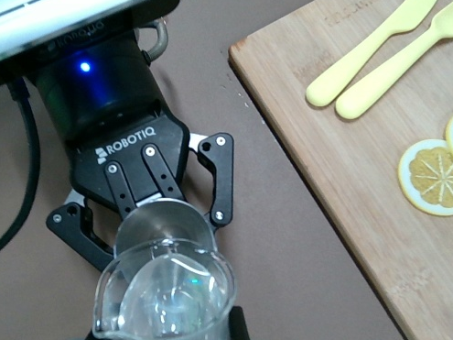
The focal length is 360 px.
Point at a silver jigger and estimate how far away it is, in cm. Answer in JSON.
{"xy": [162, 226], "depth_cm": 18.1}
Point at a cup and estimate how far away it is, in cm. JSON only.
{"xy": [166, 327], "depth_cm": 12.9}
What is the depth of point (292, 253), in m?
0.28
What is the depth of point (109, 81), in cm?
17.6
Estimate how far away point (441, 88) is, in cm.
27.9
